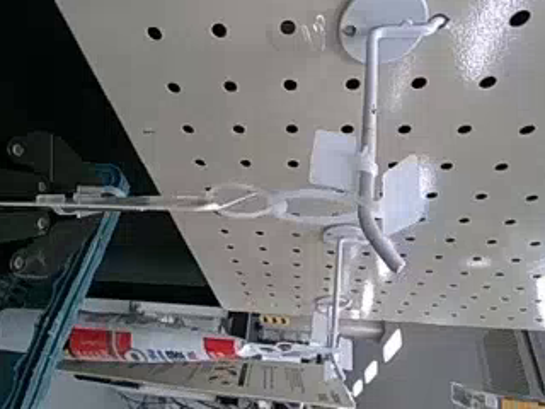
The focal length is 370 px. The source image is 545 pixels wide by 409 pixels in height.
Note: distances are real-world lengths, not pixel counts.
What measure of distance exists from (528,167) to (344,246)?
0.451 feet

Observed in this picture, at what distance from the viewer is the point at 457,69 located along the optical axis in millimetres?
164

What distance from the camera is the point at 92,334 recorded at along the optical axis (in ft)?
0.796

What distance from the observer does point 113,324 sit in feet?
0.810

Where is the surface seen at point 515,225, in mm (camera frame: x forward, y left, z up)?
(264, -168, -15)

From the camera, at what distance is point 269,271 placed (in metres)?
0.361

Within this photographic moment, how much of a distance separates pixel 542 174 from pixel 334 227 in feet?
0.427

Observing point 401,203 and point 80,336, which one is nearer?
point 401,203

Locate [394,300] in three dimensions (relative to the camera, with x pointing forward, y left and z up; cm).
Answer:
(40.5, -13.1, -10.4)

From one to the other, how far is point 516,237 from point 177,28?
269mm

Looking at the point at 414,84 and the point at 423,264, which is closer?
the point at 414,84

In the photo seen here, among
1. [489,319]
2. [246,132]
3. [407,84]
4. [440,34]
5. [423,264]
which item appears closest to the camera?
[440,34]

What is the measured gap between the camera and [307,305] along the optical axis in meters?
0.440

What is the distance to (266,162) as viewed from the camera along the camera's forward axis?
226 millimetres

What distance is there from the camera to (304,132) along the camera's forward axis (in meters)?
0.203

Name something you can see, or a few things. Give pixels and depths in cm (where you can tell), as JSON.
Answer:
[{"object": "scissors package", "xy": [154, 203]}, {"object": "hook", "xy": [370, 120], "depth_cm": 12.2}]

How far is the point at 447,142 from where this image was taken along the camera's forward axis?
202 mm

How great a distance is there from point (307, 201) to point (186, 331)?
120mm
